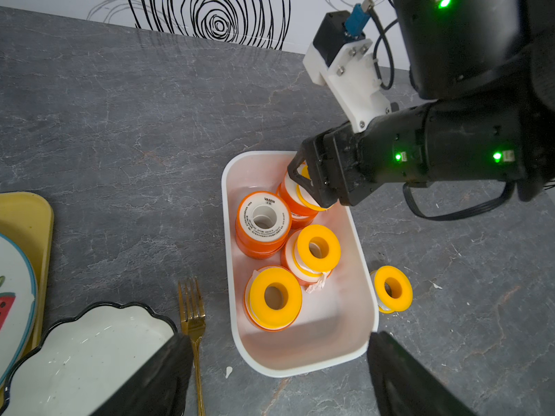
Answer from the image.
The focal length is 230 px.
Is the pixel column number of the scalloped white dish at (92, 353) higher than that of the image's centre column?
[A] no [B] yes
A
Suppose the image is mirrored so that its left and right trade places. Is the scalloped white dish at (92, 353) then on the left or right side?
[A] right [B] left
A
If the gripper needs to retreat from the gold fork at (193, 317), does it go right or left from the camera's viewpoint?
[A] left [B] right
B
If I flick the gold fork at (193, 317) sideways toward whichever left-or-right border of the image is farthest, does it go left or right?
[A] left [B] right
B
